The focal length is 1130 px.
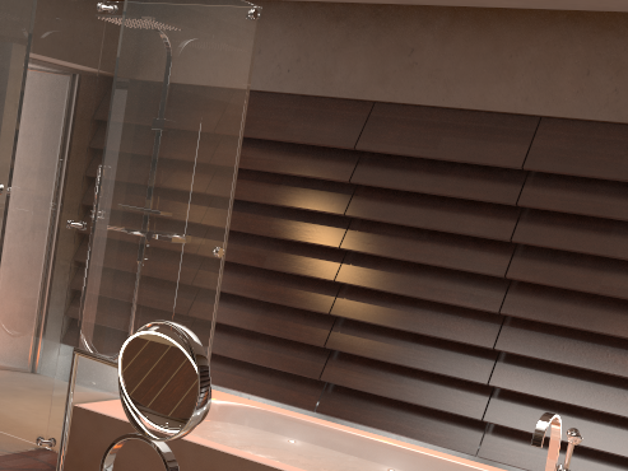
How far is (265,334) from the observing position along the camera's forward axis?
676cm

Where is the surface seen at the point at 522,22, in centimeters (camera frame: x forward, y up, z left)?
(604, 112, -109)

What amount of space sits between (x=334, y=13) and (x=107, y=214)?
110 inches

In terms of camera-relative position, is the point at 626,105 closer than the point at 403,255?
Yes

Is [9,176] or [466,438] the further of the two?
[466,438]

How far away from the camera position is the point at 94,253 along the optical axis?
4231mm

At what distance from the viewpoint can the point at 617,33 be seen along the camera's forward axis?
19.0 feet

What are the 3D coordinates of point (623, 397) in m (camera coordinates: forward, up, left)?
(5.67, -0.79, -1.51)

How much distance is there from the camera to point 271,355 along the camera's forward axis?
6657mm

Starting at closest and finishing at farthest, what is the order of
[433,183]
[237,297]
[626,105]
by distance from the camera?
[626,105] < [433,183] < [237,297]

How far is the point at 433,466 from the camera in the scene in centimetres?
437

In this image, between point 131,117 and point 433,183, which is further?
point 433,183

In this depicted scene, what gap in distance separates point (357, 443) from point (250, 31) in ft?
5.95

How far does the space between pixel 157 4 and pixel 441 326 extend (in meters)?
2.61

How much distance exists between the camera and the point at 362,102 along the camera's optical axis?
657 cm

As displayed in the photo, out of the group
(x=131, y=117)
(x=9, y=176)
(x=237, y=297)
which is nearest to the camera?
(x=9, y=176)

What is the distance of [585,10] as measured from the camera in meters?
5.88

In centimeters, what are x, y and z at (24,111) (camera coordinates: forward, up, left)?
(501, 56, 130)

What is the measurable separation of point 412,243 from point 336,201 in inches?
20.5

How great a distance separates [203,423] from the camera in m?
4.67

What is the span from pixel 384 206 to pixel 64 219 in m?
1.88

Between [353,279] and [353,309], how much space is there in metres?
0.17

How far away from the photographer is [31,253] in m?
5.18
